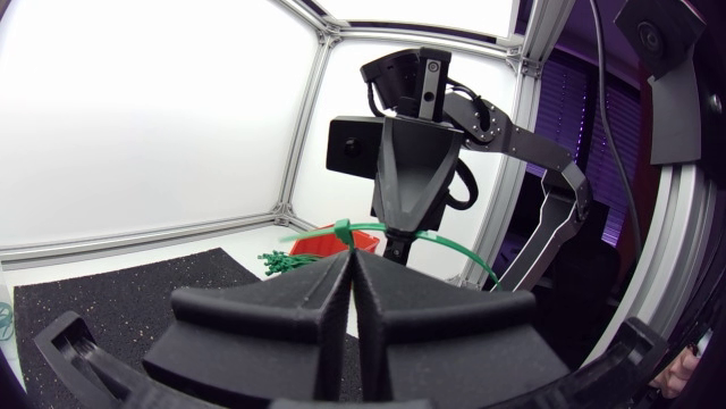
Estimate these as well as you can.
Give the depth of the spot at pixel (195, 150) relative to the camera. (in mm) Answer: 608
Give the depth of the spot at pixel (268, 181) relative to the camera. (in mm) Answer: 911
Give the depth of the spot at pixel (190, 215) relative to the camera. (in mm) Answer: 643
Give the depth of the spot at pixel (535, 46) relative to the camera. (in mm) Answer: 465
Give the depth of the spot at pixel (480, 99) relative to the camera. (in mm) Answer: 218
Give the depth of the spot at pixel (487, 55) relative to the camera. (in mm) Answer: 647
